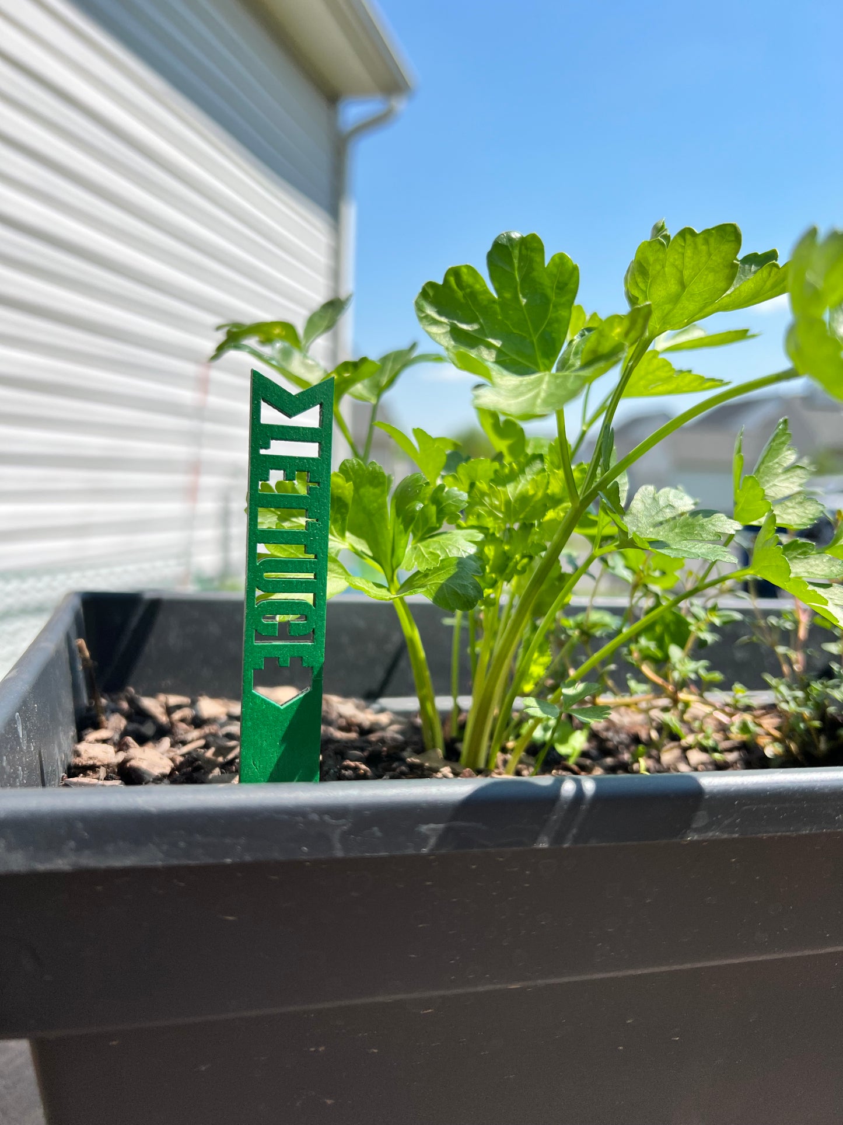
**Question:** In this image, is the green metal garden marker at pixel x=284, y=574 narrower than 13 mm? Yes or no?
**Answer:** No

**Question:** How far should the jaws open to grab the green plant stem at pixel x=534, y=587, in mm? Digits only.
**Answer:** 5

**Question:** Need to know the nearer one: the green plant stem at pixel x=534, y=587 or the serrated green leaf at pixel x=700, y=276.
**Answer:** serrated green leaf

